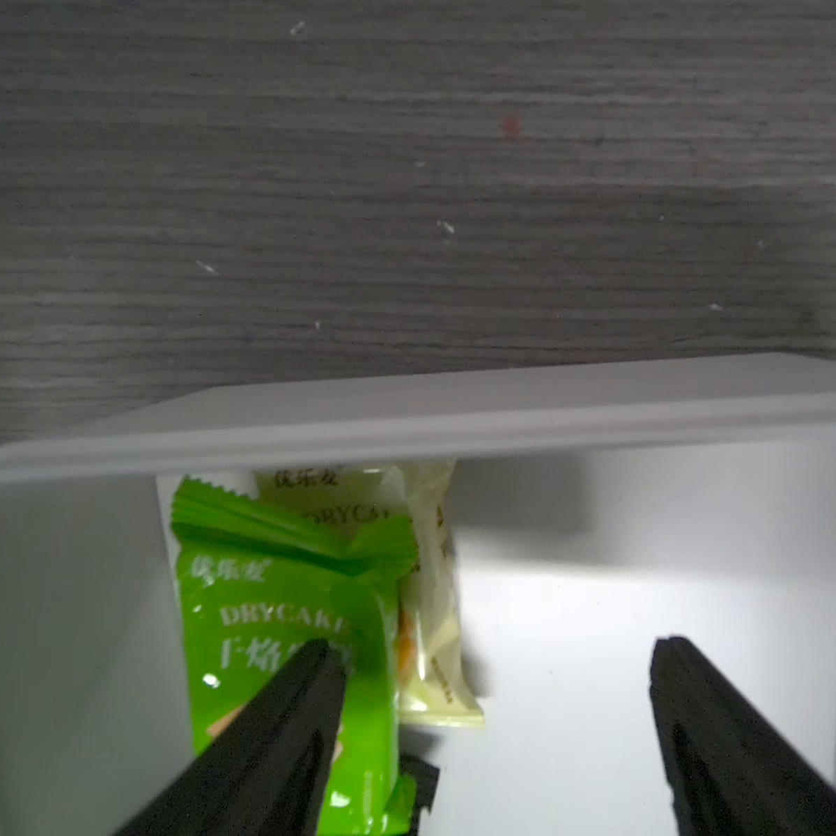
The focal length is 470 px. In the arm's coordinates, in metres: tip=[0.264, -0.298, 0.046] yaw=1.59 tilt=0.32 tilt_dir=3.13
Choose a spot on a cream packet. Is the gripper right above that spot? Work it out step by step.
Cream packet: at (430, 637)
Where the gripper would land: (480, 587)
Gap right in the picture ~ -0.012 m
Gap up in the picture ~ -0.005 m
Picture right, in the arm's axes = (cos(yaw), sin(yaw)) = (cos(1.59), sin(1.59)) = (-0.019, 1.000)
Picture up, in the arm's axes = (-sin(yaw), cos(yaw)) = (-1.000, -0.019)
Move = gap right * picture right + gap up * picture up = -0.012 * (-0.019, 1.000) + (-0.005) * (-1.000, -0.019) = (0.005, -0.012) m
Target = tip + move = (0.264, -0.298) + (0.005, -0.012) = (0.269, -0.310) m
Length of the move = sqrt(0.005**2 + (-0.012)**2) = 0.013 m
Lined up (within 0.02 m)? 0.013 < 0.02, so yes
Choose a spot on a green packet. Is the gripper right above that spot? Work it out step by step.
Green packet: at (283, 615)
Where the gripper would land: (480, 587)
Gap right in the picture ~ -0.040 m
Gap up in the picture ~ 0.012 m (measured parallel to the ground, though from here the point appears below the landing spot)
Picture right, in the arm's axes = (cos(yaw), sin(yaw)) = (cos(1.59), sin(1.59)) = (-0.019, 1.000)
Picture up, in the arm's axes = (-sin(yaw), cos(yaw)) = (-1.000, -0.019)
Move = gap right * picture right + gap up * picture up = -0.040 * (-0.019, 1.000) + 0.012 * (-1.000, -0.019) = (-0.011, -0.040) m
Target = tip + move = (0.264, -0.298) + (-0.011, -0.040) = (0.253, -0.338) m
Length of the move = sqrt((-0.011)**2 + (-0.040)**2) = 0.041 m
Lined up (within 0.02 m)? 0.041 >= 0.02, so no
